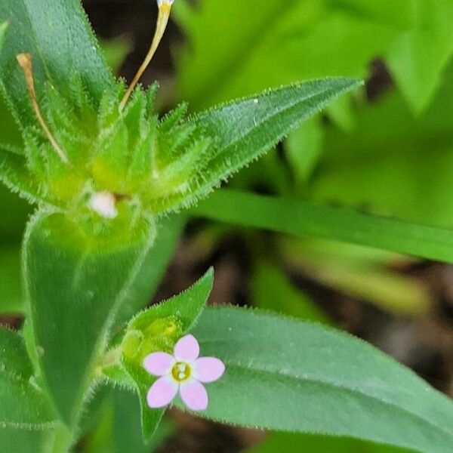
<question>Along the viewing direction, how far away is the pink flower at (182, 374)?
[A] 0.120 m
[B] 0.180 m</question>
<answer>[A] 0.120 m</answer>
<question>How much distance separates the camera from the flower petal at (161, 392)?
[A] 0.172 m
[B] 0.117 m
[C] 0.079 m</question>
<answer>[B] 0.117 m</answer>
